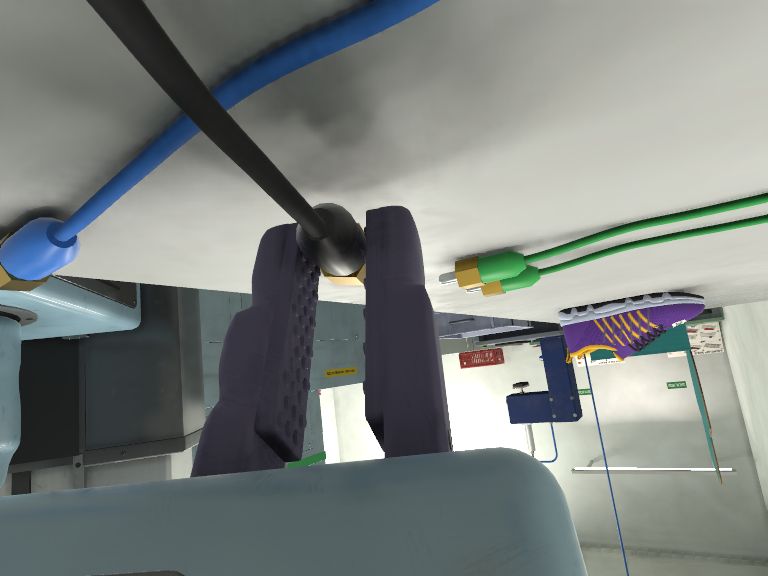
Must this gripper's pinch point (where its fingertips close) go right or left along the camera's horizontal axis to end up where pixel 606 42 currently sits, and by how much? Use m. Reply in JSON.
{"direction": "right", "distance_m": 0.043}

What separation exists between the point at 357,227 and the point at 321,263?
0.037 ft

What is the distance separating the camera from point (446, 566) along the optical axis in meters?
0.048

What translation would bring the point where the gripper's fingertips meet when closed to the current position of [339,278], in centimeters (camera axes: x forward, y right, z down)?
(-0.1, -0.8, 1.2)

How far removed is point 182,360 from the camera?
0.511 m

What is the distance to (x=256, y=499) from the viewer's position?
5.7 cm

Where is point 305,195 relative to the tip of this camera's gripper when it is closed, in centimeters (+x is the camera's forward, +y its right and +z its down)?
(1.4, -1.9, -1.3)

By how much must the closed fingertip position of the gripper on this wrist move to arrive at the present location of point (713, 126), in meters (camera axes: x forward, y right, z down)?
(0.002, 0.090, -0.028)

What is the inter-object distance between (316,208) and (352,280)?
2.9 centimetres

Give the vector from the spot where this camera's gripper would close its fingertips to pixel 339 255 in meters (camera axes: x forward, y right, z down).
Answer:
(-0.019, -0.006, 0.007)

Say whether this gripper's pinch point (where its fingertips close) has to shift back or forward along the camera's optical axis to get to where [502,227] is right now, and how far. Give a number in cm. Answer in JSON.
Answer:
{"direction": "forward", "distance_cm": 7.2}

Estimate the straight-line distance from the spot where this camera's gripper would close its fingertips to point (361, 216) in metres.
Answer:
0.039

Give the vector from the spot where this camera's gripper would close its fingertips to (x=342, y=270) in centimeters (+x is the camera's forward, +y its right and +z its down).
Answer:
(-0.9, -0.6, 1.0)

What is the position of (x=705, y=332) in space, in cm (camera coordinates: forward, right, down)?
(395.1, 278.4, 38.5)

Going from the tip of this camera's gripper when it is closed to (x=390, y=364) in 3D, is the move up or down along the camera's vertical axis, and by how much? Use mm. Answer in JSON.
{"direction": "down", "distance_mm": 28}

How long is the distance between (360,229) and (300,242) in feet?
0.059

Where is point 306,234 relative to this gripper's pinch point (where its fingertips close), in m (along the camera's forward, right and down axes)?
(-0.023, -0.012, 0.003)

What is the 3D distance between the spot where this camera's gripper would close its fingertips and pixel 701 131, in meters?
0.093

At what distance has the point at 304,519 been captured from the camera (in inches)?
2.12

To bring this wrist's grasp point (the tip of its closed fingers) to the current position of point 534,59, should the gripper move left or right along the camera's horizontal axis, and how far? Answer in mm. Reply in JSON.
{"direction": "right", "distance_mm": 31}
